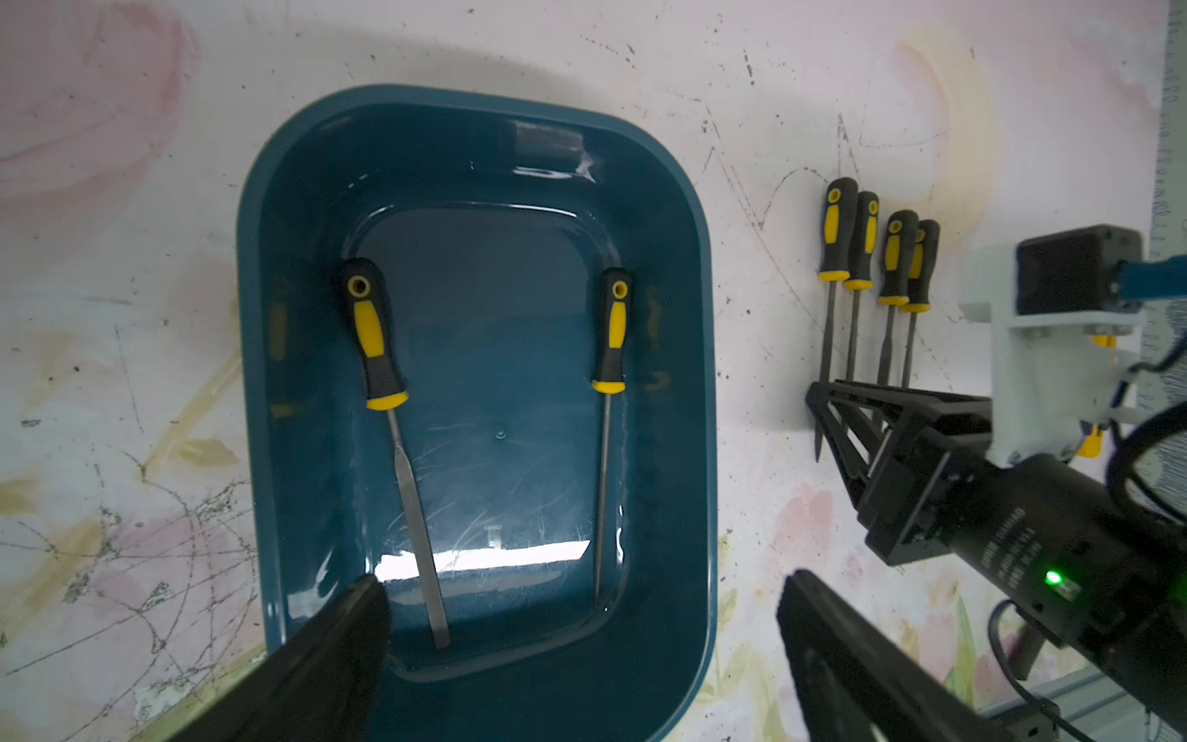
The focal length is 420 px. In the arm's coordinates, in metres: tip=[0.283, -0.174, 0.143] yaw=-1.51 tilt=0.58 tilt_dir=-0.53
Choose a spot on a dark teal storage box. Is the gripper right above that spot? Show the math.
Dark teal storage box: at (492, 196)
Spot straight below the gripper: (501, 467)
Error right in the picture: about -0.005 m
Error up in the picture: about 0.126 m
Picture right, in the arm's axes = (cos(yaw), sin(yaw)) = (cos(-1.51), sin(-1.51)) = (0.061, -0.998)
Picture up, in the arm's axes = (-sin(yaw), cos(yaw)) = (0.998, 0.061)
Move = error right * picture right + error up * picture up = -0.005 * (0.061, -0.998) + 0.126 * (0.998, 0.061) = (0.125, 0.013) m
New position = tip + move = (0.283, -0.174) + (0.125, 0.013) = (0.408, -0.161) m
Distance to move = sqrt(0.125^2 + 0.013^2) = 0.126 m
Lined up (within 0.02 m)? 0.126 >= 0.02, so no
